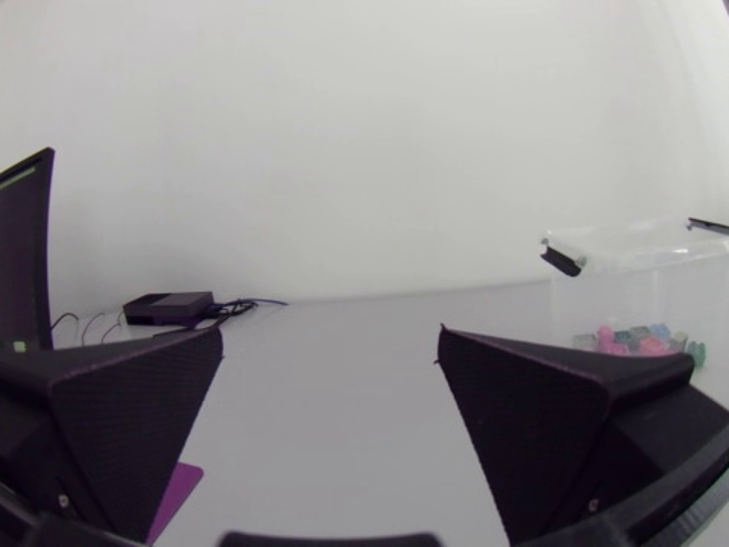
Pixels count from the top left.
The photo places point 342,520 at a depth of 236 millimeters.
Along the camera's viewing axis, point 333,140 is 741 millimeters out.
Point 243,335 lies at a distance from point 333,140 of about 472 millimeters.
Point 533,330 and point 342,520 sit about 435 millimeters from each other.
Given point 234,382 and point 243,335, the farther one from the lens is point 243,335.
